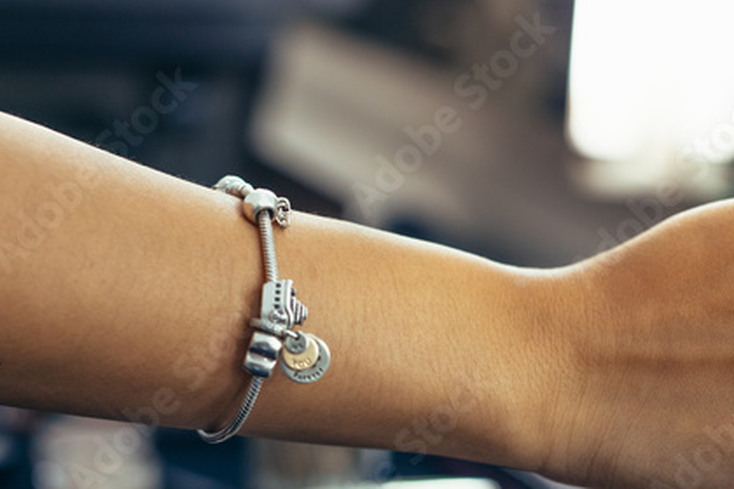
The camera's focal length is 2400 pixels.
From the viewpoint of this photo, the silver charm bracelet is 62.8 cm away.
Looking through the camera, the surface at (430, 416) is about 66.6 cm away.
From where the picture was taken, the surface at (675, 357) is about 65.8 cm away.
